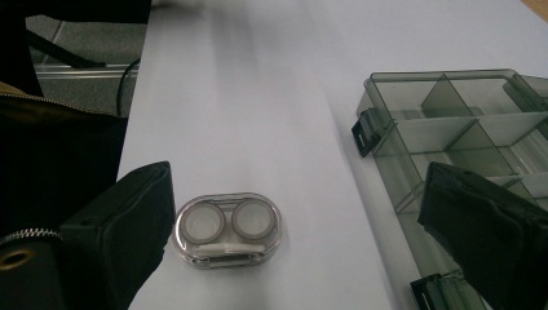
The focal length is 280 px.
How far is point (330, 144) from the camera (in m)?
0.224
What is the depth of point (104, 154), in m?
0.306
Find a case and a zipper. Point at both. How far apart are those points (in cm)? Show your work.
Case: at (229, 229), depth ≈ 16.5 cm
Zipper: at (32, 233), depth ≈ 18.4 cm
Offset across the image ≈ 13.3 cm
Depth offset = 18.4 − 16.5 = 1.9 cm
Total distance = √(offset across the image² + depth offset²) = √(13.3² + 1.9²) = 13.4 cm
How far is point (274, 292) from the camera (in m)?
0.161
